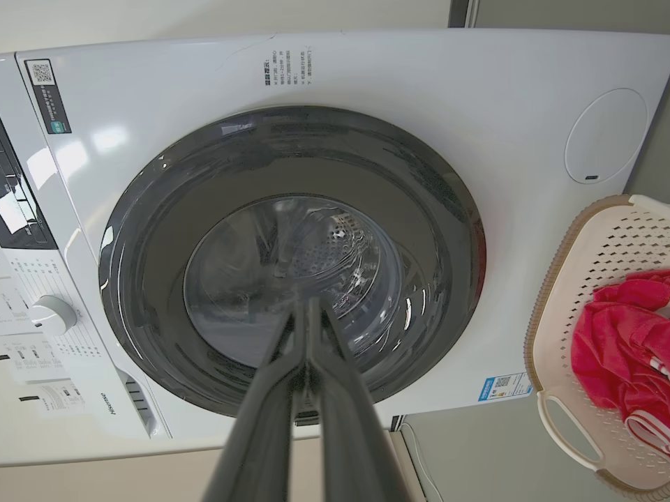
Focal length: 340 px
Q1. Can you tell how far the basket near (618,245) is from the camera? [cm] Answer in a sentence.
A1. The camera's distance to the basket near (618,245) comes out to 42.6cm.

Q2. Give the depth of the point at (205,196) relative to the camera. [cm] Answer in a sentence.
A2. The estimated depth of the point at (205,196) from the camera is 34.9cm.

Q3. distance camera the point at (318,123)
[cm] Answer in a sentence.
A3. The point at (318,123) has a depth from the camera of 32.4cm.

Q4. In terms of distance from the camera, does the point at (1,282) exceed the point at (72,109)?
A4. Yes

Q5. Is the point at (128,145) out past 60cm from the camera?
A5. No

Q6. Guess how far the point at (35,139) is from the lens. [cm] Tell me briefly.
A6. The camera is separated from the point at (35,139) by 31.5cm.

